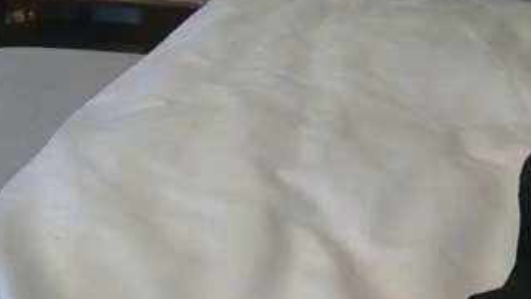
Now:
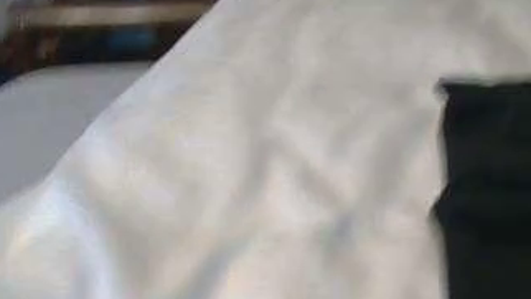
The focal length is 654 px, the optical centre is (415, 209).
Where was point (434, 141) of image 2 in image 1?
[507, 224]
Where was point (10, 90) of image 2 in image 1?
out of view
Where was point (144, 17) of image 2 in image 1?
out of view
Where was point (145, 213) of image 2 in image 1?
out of view
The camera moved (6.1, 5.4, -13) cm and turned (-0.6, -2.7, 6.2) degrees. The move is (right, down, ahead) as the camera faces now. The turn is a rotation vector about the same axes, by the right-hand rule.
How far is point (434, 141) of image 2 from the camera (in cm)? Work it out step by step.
Match in image 1: (507, 224)
Lens distortion: small
With the camera's turn undone = (507, 224) rotated by (0.6, 2.7, -6.2) degrees = (539, 205)
Parallax in x = 539 − 434 = 105 px
Pixels from centre = 539 − 415 = 124 px
Depth = (focal length × move right − pixels from centre × move ahead) / parallax = (654 × 6.1 − 124 × (-13)) / 105 = (3989.4 − (-1612)) / 105 = 5601.4 / 105 = 53.3 cm
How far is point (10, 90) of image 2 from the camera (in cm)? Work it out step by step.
Match in image 1: out of view, so can't triangulate
Depth ≈ 131.3 cm
